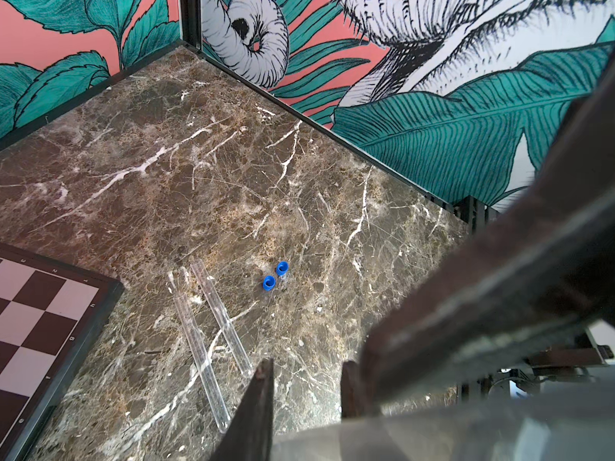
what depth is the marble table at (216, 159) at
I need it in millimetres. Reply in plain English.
Looking through the camera, the marble table at (216, 159) is about 435 millimetres away.
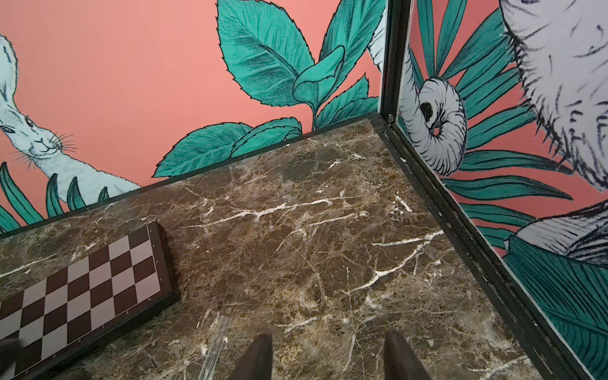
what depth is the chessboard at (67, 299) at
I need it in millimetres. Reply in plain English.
Looking through the camera, the chessboard at (67, 299) is about 427 millimetres away.
